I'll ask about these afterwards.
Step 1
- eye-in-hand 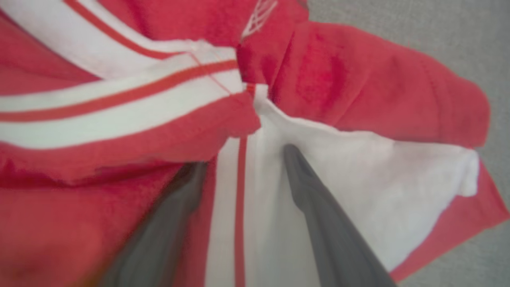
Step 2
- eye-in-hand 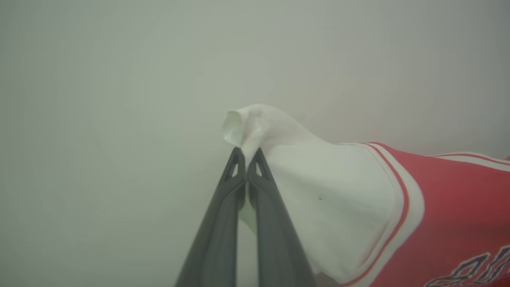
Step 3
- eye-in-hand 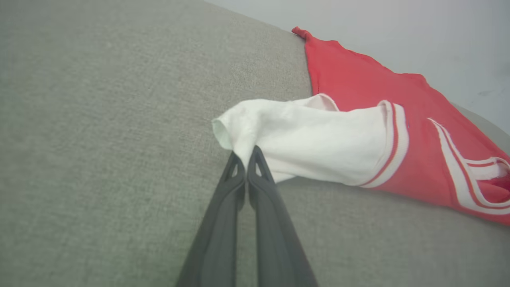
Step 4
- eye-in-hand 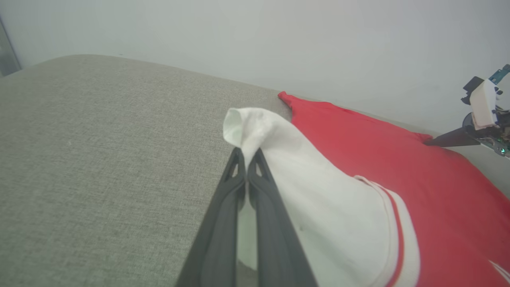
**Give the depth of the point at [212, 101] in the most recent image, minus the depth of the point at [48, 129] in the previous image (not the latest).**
17.5 centimetres

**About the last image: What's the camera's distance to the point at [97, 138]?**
19.1 centimetres

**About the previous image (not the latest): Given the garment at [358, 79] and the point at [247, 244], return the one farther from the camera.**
the garment at [358, 79]

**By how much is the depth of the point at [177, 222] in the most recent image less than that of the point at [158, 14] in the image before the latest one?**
10.3 centimetres

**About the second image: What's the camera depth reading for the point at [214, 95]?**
27.5 centimetres

